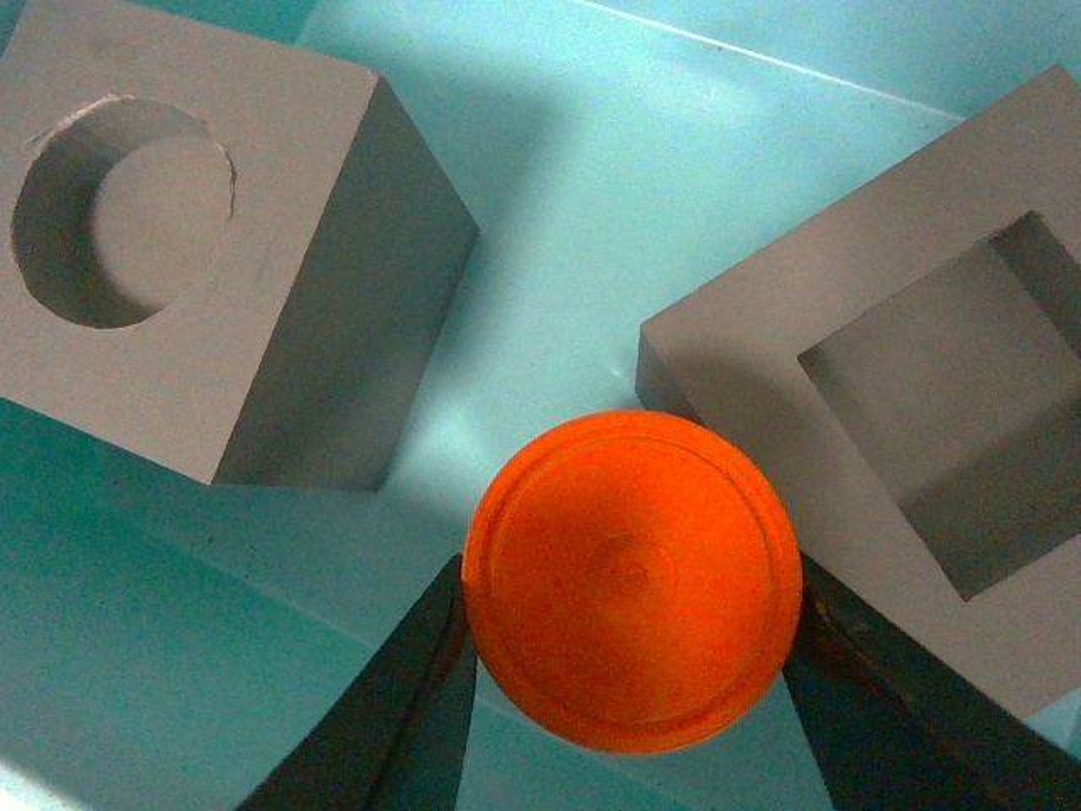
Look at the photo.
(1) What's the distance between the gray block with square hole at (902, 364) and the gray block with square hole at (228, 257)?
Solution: Roughly 0.137 m.
